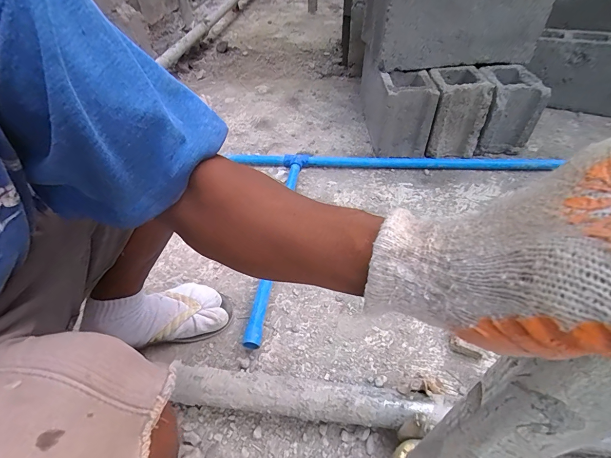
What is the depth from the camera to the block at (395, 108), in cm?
96.2
